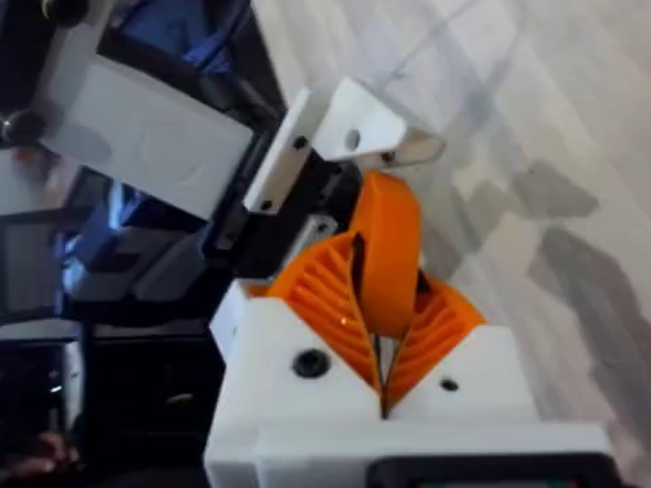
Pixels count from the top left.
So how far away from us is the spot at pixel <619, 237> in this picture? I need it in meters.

0.290 m

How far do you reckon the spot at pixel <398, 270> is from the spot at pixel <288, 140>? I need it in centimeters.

10.1 cm

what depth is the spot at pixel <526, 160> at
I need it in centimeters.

34.6 cm

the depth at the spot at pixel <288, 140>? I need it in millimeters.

243 mm

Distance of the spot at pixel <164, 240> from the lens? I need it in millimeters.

430 mm

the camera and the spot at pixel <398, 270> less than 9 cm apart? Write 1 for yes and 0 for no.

0

